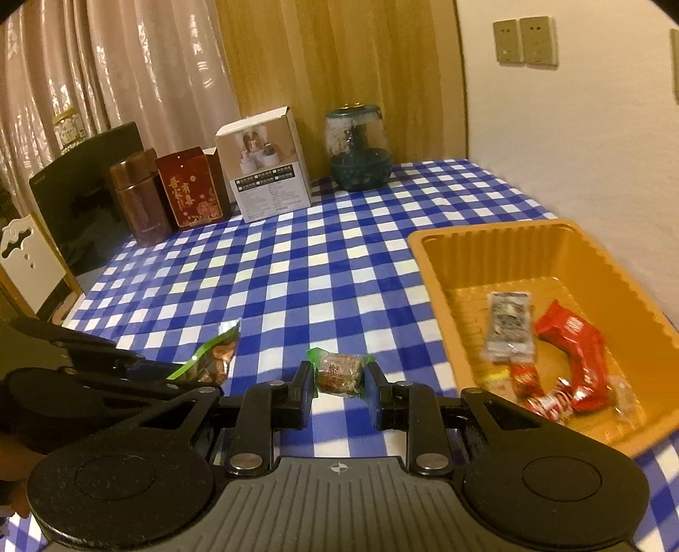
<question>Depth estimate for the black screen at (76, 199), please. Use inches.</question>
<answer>~25.4 in</answer>
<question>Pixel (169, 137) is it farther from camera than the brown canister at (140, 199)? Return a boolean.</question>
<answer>true</answer>
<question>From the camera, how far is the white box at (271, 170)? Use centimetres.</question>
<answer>~52.2 cm</answer>
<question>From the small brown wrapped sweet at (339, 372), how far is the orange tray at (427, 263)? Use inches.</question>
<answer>~6.6 in</answer>
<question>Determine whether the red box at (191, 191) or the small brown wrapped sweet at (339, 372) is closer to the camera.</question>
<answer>the small brown wrapped sweet</answer>
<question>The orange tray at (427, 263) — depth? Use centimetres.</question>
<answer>~27.4 cm</answer>
